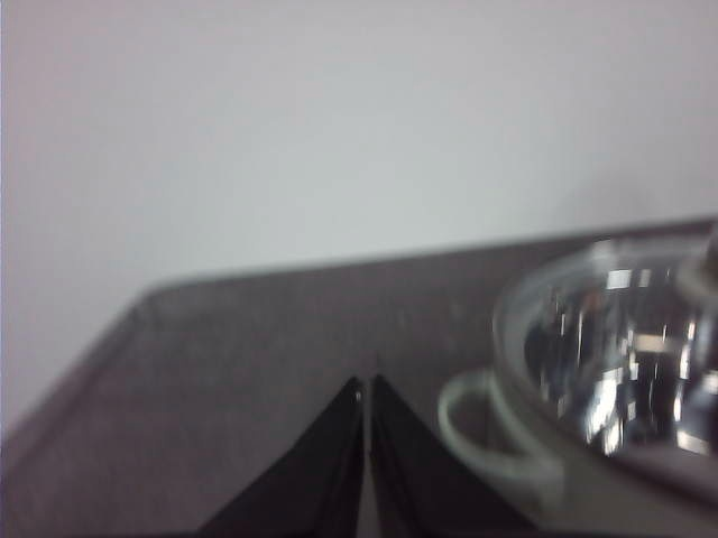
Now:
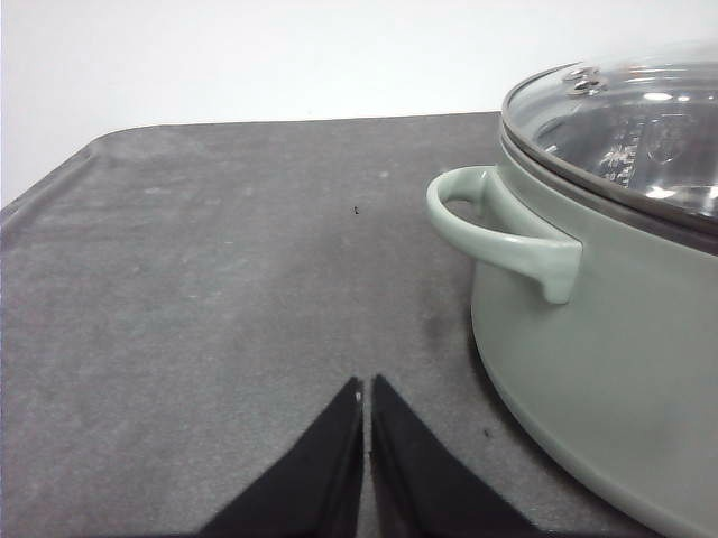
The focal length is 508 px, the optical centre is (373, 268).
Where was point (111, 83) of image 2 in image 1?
[155, 245]
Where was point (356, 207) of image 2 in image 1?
[376, 352]
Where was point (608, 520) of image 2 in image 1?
out of view
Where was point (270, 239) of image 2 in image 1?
[303, 396]
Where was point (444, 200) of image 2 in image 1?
[452, 406]
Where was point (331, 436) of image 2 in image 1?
on the gripper
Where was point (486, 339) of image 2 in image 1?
hidden
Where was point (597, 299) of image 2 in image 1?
[582, 507]
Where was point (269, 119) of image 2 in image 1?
[294, 263]
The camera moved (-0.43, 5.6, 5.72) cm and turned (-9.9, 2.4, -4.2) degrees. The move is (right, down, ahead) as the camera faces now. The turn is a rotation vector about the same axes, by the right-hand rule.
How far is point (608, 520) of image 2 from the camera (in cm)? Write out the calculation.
In image 1: out of view, so can't triangulate
Depth by eye: about 21.7 cm
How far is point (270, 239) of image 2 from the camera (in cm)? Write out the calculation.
In image 1: (303, 396)
Lens distortion: small
Corrected for the turn = (303, 396) rotated by (9.9, -2.4, 4.2) degrees = (277, 300)
Disparity in y = 300 - 239 = 61 px
Pixels from centre = 300 - 268 = 32 px
Depth = (focal length * move down - pixels from centre * move ahead) / disparity = (508 * 5.6 - 32 * 5.72) / 61 = (2844.8 - 183.04) / 61 = 2661.76 / 61 = 43.6 cm
